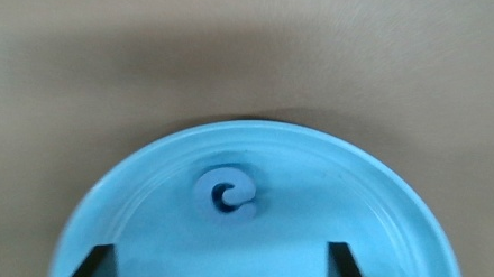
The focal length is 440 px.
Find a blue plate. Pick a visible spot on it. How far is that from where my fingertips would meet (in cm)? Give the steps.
Where the fingertips would meet: pixel (221, 257), depth ≈ 16.4 cm
Blue plate: pixel (326, 192), depth ≈ 21.7 cm
Ahead = object depth − fingertip depth = 21.7 − 16.4 = 5.3 cm
Right of the fingertips ≈ 4.9 cm
Down from the fingertips ≈ -1.3 cm
Straight-line distance = √(ahead² + right² + down²) = √(5.3² + 4.9² + (-1.3)²) = 7.3 cm
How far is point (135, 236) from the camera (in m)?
0.223
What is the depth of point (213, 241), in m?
0.224
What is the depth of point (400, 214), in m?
0.212
